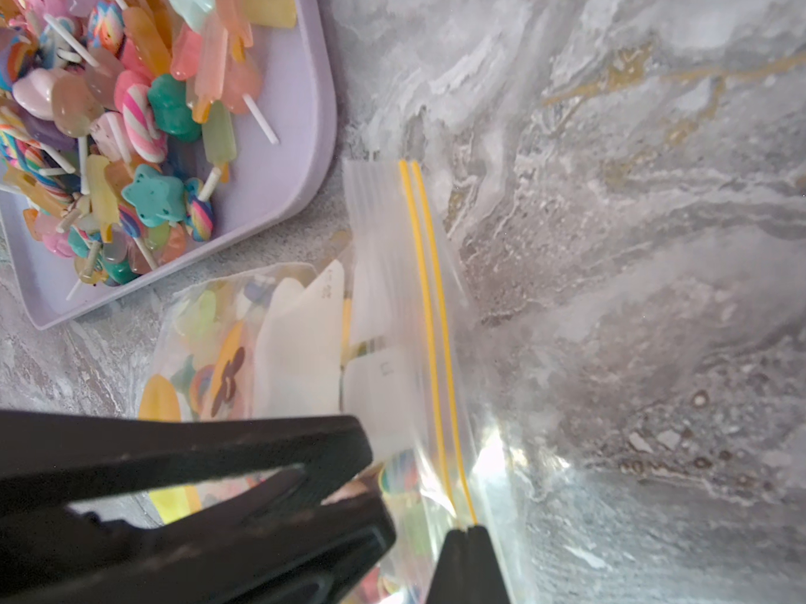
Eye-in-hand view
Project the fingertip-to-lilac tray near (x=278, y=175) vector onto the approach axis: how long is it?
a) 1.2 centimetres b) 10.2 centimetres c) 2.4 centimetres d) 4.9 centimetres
b

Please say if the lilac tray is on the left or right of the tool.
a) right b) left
b

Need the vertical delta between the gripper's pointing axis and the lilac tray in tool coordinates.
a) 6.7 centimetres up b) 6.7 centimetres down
a

